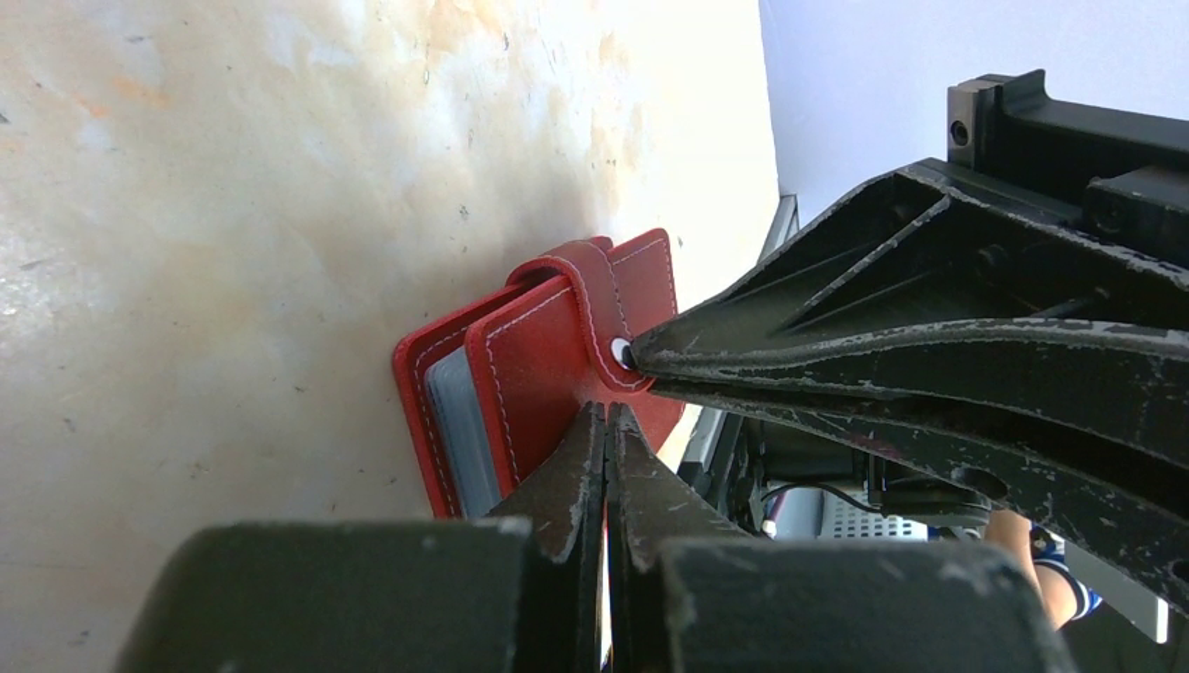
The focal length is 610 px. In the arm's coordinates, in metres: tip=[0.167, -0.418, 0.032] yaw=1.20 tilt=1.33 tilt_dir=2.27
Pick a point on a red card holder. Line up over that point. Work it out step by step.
Red card holder: pixel (588, 295)
Going straight down, the gripper lands at: (604, 415)
Offset right in the picture ≈ -0.010 m
Offset up in the picture ≈ 0.028 m
Picture right, in the arm's axes = (cos(yaw), sin(yaw)) = (cos(1.20), sin(1.20)) = (0.362, 0.932)
Picture up, in the arm's axes = (-sin(yaw), cos(yaw)) = (-0.932, 0.362)
Move = offset right × picture right + offset up × picture up = -0.010 × (0.362, 0.932) + 0.028 × (-0.932, 0.362) = (-0.030, 0.001) m
New position = tip + move = (0.167, -0.418) + (-0.030, 0.001) = (0.137, -0.417) m
Length of the move = √((-0.030)² + 0.001²) = 0.030 m
Already lined up (within 0.02 m)? 0.030 ≥ 0.02, so no
